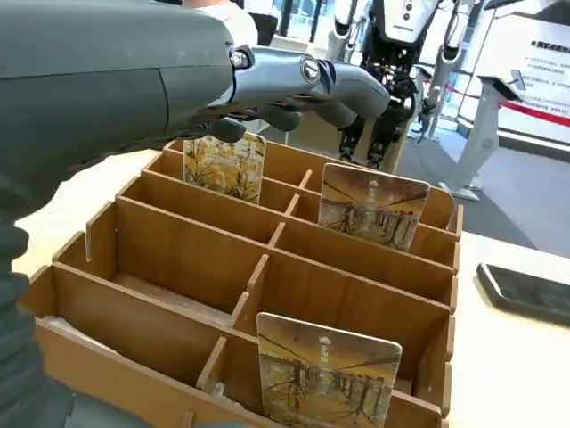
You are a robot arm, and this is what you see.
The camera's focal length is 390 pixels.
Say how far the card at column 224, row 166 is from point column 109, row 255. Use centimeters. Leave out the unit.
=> 8.6
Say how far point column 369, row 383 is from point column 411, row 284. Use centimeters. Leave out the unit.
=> 7.8
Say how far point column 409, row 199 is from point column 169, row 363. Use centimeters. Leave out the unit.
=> 14.1
